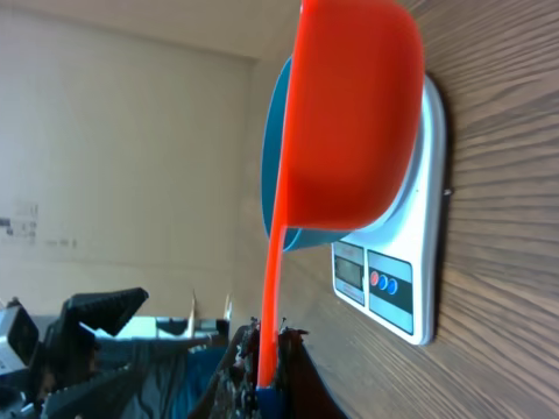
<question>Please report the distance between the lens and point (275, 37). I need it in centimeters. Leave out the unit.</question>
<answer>82.9</answer>
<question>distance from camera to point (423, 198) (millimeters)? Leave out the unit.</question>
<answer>269</answer>
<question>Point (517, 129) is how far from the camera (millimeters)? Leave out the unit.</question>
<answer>224</answer>
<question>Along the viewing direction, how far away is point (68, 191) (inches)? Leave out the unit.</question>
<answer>38.7</answer>
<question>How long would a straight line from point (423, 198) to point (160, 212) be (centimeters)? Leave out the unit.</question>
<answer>90.3</answer>
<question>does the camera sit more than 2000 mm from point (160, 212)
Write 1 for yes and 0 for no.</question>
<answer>0</answer>
